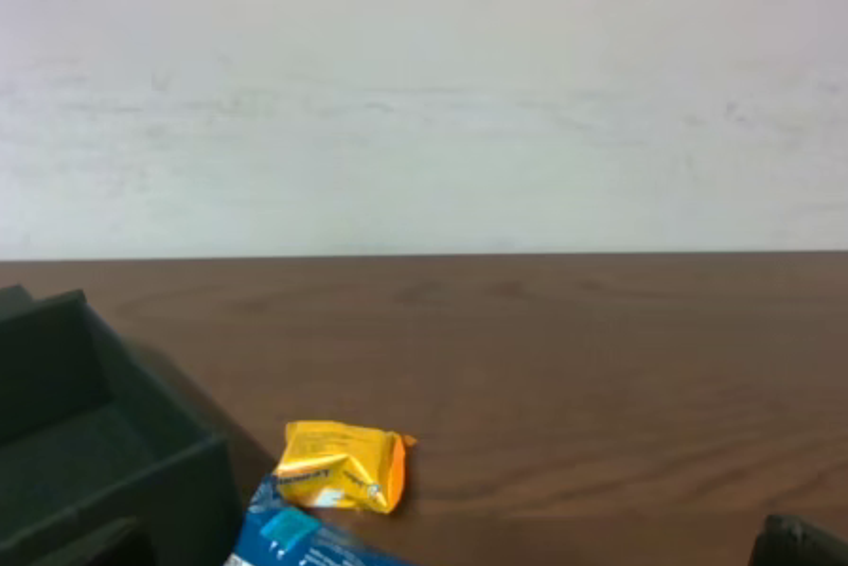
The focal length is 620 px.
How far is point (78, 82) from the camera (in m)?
0.529
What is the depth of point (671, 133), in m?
0.568
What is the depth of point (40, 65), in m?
0.521
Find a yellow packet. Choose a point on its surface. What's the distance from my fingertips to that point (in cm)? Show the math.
Where the fingertips would meet: at (447, 564), depth ~ 9.5 cm
Yellow packet: at (337, 472), depth ~ 30.8 cm
Ahead = object depth - fingertip depth = 30.8 - 9.5 = 21.3 cm
Right of the fingertips ~ -5.5 cm
Down from the fingertips ~ 3.2 cm
Distance = sqrt(ahead**2 + right**2 + down**2) = sqrt(21.3**2 + (-5.5)**2 + 3.2**2) = 22.2 cm
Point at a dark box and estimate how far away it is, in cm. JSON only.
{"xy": [23, 438], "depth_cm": 36.7}
